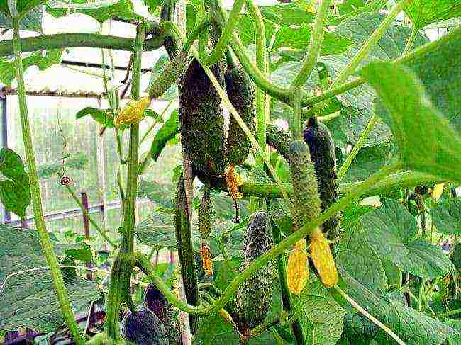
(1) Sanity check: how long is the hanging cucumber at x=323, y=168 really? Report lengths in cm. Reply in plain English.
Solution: My estimate is 11.0 centimeters.
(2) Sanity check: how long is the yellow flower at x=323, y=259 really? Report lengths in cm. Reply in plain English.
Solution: My estimate is 4.5 centimeters.
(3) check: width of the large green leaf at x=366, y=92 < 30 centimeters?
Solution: Yes.
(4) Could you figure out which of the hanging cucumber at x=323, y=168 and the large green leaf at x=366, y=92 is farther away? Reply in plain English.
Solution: The large green leaf, by depth.
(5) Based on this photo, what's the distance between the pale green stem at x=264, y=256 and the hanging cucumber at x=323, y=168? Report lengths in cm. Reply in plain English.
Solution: Roughly 12.6 centimeters.
